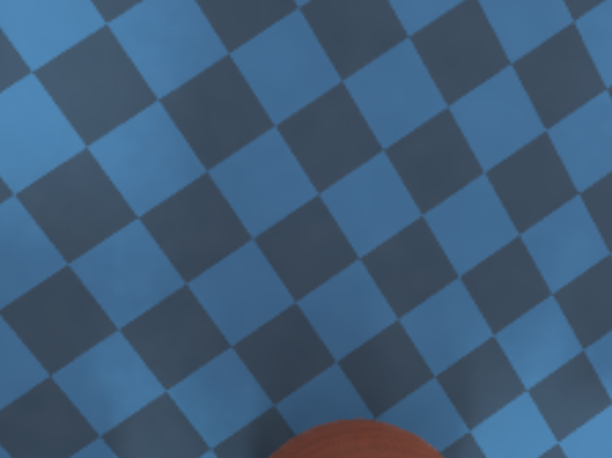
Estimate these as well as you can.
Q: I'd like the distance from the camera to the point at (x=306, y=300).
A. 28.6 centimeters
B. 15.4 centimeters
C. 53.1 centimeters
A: B.
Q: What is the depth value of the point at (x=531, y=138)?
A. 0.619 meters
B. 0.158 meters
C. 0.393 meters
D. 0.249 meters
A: B.
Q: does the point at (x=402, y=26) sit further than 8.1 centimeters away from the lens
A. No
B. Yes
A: B.
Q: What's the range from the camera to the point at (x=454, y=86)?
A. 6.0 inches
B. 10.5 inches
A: A.
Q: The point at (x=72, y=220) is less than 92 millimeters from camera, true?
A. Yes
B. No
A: B.
